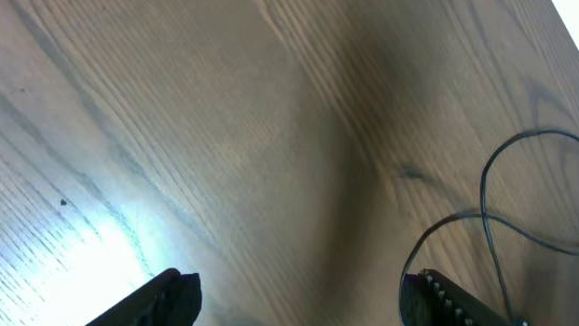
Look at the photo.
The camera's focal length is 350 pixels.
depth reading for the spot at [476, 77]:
429mm
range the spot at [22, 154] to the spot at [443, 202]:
442mm
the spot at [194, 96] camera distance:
355mm
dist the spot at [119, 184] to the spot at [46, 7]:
174mm
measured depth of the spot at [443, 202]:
416mm
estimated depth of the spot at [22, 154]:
322mm
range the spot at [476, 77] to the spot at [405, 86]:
101mm
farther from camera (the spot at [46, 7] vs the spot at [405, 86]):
The spot at [405, 86]
